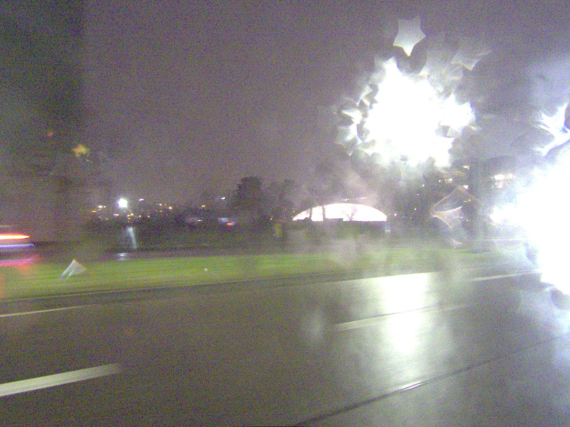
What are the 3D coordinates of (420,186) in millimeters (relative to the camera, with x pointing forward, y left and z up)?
(34619, -13233, 2475)

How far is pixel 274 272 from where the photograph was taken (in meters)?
8.05

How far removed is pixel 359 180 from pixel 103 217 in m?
30.6

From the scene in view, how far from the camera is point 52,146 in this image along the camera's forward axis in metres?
24.1

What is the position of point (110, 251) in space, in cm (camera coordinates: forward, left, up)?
(1838, 927, -191)

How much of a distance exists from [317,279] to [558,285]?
559 cm

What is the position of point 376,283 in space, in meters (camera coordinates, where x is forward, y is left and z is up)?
(8.02, -2.07, -1.54)

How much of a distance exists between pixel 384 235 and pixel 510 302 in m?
30.1

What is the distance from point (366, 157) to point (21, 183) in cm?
2542

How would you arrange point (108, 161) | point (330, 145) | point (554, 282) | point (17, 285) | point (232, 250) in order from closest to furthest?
1. point (17, 285)
2. point (554, 282)
3. point (232, 250)
4. point (108, 161)
5. point (330, 145)

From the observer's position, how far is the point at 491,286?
311 inches

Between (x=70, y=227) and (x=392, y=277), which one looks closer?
(x=392, y=277)

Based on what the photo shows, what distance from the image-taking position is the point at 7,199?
22.7 meters

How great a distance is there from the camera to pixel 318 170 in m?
30.0

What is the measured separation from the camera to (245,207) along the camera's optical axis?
24492mm

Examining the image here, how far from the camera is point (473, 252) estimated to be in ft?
43.5

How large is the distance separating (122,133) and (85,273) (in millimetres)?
14241

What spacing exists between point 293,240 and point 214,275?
17523 mm

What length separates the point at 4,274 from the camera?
7.41 m

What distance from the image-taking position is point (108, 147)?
1964cm

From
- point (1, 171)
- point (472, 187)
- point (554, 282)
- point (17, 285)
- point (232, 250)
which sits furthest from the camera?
point (1, 171)

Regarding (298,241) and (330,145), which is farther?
(330,145)

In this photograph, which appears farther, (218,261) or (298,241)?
(298,241)
